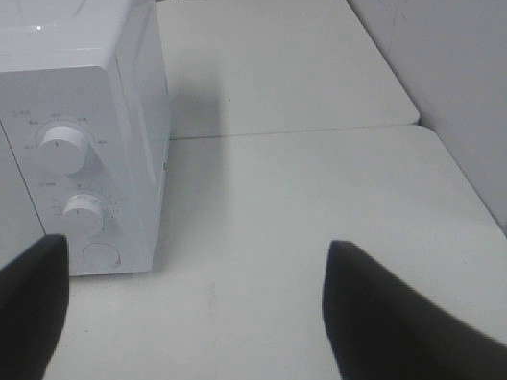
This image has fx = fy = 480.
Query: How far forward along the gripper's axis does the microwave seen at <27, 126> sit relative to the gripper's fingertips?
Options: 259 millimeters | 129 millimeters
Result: 259 millimeters
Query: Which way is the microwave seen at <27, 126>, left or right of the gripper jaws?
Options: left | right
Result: left
